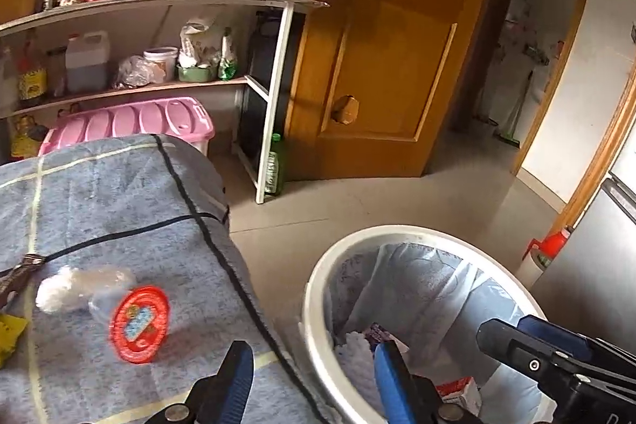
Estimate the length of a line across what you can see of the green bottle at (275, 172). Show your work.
Real span ≈ 22.3 cm
Edges: (272, 195), (280, 135)
Span in pixels = sqrt((280 - 272)^2 + (195 - 135)^2) = 61 px
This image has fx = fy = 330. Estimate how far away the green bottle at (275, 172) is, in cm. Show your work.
Distance from the camera = focal length * real span / span in pixels = 330 * 22.3 / 61 = 120.6 cm
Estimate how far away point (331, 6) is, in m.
0.86
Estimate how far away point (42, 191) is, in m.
0.26
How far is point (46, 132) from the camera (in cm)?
84.7
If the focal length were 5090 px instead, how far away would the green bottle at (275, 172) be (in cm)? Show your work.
Distance from the camera = focal length * real span / span in pixels = 5090 * 22.3 / 61 = 1860.8 cm
